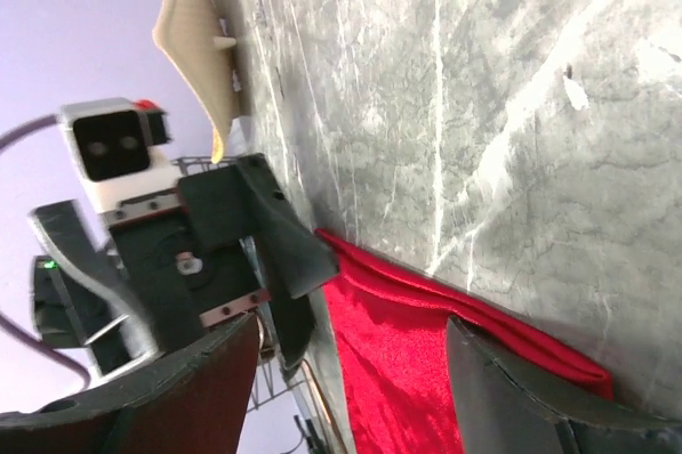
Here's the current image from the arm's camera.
Does the TCP fall short of the cloth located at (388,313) after 4.8cm along its heading?
1: Yes
2: No
=> 2
